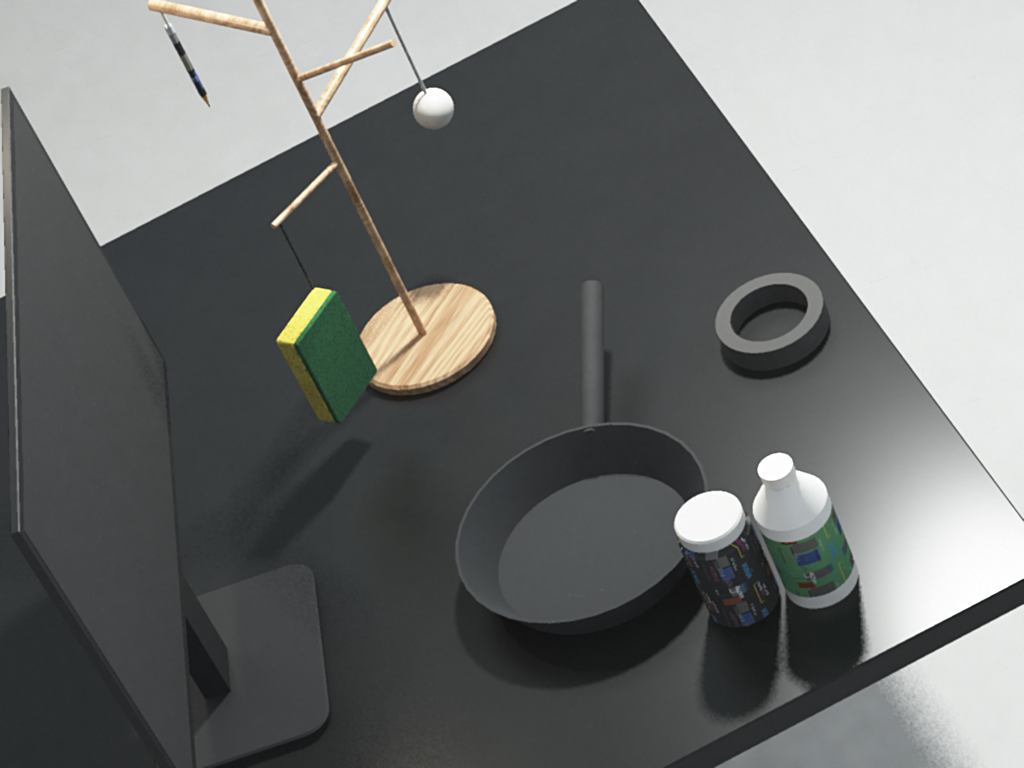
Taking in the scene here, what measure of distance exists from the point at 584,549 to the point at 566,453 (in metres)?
0.106

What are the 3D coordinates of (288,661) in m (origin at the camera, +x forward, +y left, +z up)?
(3.150, 0.204, -0.254)

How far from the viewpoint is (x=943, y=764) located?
3.725 m

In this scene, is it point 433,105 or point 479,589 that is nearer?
point 479,589

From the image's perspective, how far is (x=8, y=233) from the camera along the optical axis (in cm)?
290.6

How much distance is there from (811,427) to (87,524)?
0.706m

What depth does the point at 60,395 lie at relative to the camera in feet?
9.442

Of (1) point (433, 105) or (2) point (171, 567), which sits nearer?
(2) point (171, 567)

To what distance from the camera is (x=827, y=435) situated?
3.137 m

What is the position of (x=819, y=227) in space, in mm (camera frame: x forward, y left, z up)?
(4403, -393, 200)

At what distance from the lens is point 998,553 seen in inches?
116.81

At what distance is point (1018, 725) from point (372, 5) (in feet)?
5.909

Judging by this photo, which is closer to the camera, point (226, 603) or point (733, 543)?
point (733, 543)

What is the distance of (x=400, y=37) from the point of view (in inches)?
129.80

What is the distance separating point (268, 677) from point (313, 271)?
0.561m

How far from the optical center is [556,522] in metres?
3.169

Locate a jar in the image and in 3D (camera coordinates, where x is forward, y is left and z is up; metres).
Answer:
[726,559], at (2.941, -0.183, -0.150)

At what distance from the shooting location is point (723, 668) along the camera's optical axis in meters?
2.980

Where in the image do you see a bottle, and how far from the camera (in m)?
[803, 535], 2.930 m
